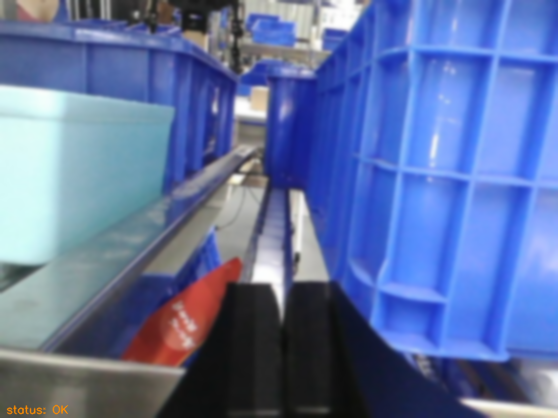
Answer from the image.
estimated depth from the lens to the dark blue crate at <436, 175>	18.5 centimeters
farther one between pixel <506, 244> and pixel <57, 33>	pixel <57, 33>
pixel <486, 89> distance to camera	17.6 centimeters
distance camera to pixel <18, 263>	24.6 centimeters
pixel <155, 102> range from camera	46.9 centimeters
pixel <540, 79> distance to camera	17.8 centimeters
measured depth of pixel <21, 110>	21.9 centimeters
